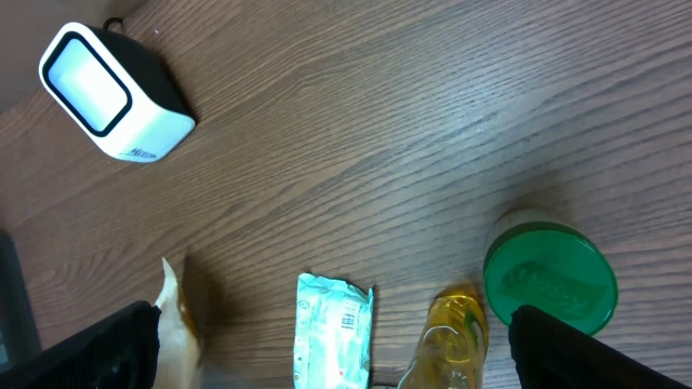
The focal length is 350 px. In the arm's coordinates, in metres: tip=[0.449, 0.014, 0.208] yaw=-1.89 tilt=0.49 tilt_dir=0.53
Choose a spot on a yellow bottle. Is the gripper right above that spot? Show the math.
Yellow bottle: at (448, 361)
Where the gripper would land: (439, 209)
Error right in the picture ≈ 0.019 m
Error up in the picture ≈ -0.080 m
Picture right, in the arm's axes = (cos(yaw), sin(yaw)) = (cos(-1.89), sin(-1.89)) = (-0.314, -0.949)
Picture up, in the arm's axes = (-sin(yaw), cos(yaw)) = (0.949, -0.314)
Move = error right · picture right + error up · picture up = 0.019 · (-0.314, -0.949) + (-0.080) · (0.949, -0.314) = (-0.082, 0.007) m
New position = tip + move = (0.449, 0.014) + (-0.082, 0.007) = (0.367, 0.021) m
Distance to move = √((-0.082)² + 0.007²) = 0.082 m
Lined up (within 0.02 m)? 0.082 ≥ 0.02, so no
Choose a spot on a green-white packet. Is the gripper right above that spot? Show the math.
Green-white packet: at (335, 307)
Where the gripper would land: (439, 209)
Error right in the picture ≈ -0.085 m
Error up in the picture ≈ -0.092 m
Picture right, in the arm's axes = (cos(yaw), sin(yaw)) = (cos(-1.89), sin(-1.89)) = (-0.314, -0.949)
Picture up, in the arm's axes = (-sin(yaw), cos(yaw)) = (0.949, -0.314)
Move = error right · picture right + error up · picture up = -0.085 · (-0.314, -0.949) + (-0.092) · (0.949, -0.314) = (-0.061, 0.110) m
New position = tip + move = (0.449, 0.014) + (-0.061, 0.110) = (0.388, 0.124) m
Distance to move = √((-0.061)² + 0.110²) = 0.126 m
Lined up (within 0.02 m)? 0.126 ≥ 0.02, so no
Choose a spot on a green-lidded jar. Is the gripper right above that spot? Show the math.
Green-lidded jar: at (546, 268)
Where the gripper would land: (439, 209)
Error right in the picture ≈ 0.068 m
Error up in the picture ≈ -0.017 m
Picture right, in the arm's axes = (cos(yaw), sin(yaw)) = (cos(-1.89), sin(-1.89)) = (-0.314, -0.949)
Picture up, in the arm's axes = (-sin(yaw), cos(yaw)) = (0.949, -0.314)
Move = error right · picture right + error up · picture up = 0.068 · (-0.314, -0.949) + (-0.017) · (0.949, -0.314) = (-0.037, -0.059) m
New position = tip + move = (0.449, 0.014) + (-0.037, -0.059) = (0.412, -0.045) m
Distance to move = √((-0.037)² + (-0.059)²) = 0.070 m
Lined up (within 0.02 m)? 0.070 ≥ 0.02, so no
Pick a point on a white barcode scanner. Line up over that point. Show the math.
White barcode scanner: at (104, 76)
Where the gripper would land: (439, 209)
Error right in the picture ≈ -0.301 m
Error up in the picture ≈ 0.115 m
Picture right, in the arm's axes = (cos(yaw), sin(yaw)) = (cos(-1.89), sin(-1.89)) = (-0.314, -0.949)
Picture up, in the arm's axes = (-sin(yaw), cos(yaw)) = (0.949, -0.314)
Move = error right · picture right + error up · picture up = -0.301 · (-0.314, -0.949) + 0.115 · (0.949, -0.314) = (0.204, 0.250) m
New position = tip + move = (0.449, 0.014) + (0.204, 0.250) = (0.653, 0.264) m
Distance to move = √(0.204² + 0.250²) = 0.323 m
Already lined up (within 0.02 m)? 0.323 ≥ 0.02, so no
